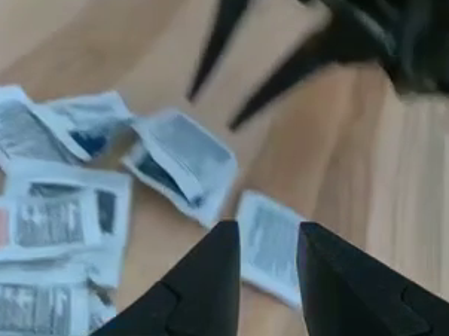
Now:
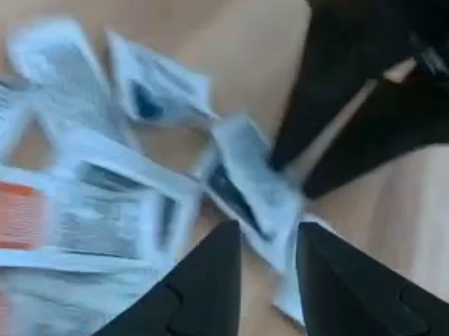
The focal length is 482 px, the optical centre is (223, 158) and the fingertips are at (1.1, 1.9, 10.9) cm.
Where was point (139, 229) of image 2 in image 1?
[82, 219]
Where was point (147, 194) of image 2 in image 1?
[86, 192]
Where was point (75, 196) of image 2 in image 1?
[28, 207]
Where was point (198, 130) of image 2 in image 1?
[127, 135]
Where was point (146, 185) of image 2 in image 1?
[83, 186]
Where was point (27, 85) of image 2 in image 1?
out of view
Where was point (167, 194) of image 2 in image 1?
[103, 188]
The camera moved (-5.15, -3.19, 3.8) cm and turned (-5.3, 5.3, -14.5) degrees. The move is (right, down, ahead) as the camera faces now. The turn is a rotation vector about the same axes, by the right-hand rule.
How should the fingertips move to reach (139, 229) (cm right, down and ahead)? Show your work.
In image 1: (82, 219)
Lens distortion: small
Corrected for the turn = (82, 219) rotated by (5.3, -5.3, 14.5) degrees = (28, 132)
Shift in x = 28 - 139 = -111 px
Pixels from centre = 28 - 223 = -195 px
Depth = (focal length * move right - pixels from centre * move ahead) / shift = (482 * (-5.15) - (-195) * 3.8) / (-111) = (-2482.3 - (-741)) / (-111) = -1741.3 / (-111) = 15.7 cm
Right of the camera = (x - centre x) * depth / focal length = (139 - 223) * 15.7 / 482 = -2.7 cm
Down from the camera = (y - centre y) * depth / focal length = (229 - 158) * 15.7 / 482 = 2.3 cm
From the fingertips = (right, down, depth) - fingertips = (-2.7, 2.3, 15.7) - (1.1, 1.9, 10.9) = (-3.8, 0.4, 4.8) cm
Is that point where the fingertips would close? no
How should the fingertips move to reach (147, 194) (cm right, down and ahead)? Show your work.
In image 1: (86, 192)
Lens distortion: small
Corrected for the turn = (86, 192) rotated by (5.3, -5.3, 14.5) degrees = (38, 106)
Shift in x = 38 - 147 = -109 px
Pixels from centre = 38 - 223 = -185 px
Depth = (focal length * move right - pixels from centre * move ahead) / shift = (482 * (-5.15) - (-185) * 3.8) / (-109) = (-2482.3 - (-703)) / (-109) = -1779.3 / (-109) = 16.3 cm
Right of the camera = (x - centre x) * depth / focal length = (147 - 223) * 16.3 / 482 = -2.6 cm
Down from the camera = (y - centre y) * depth / focal length = (194 - 158) * 16.3 / 482 = 1.2 cm
From the fingertips = (right, down, depth) - fingertips = (-2.6, 1.2, 16.3) - (1.1, 1.9, 10.9) = (-3.7, -0.7, 5.4) cm
Is that point where the fingertips would close? no
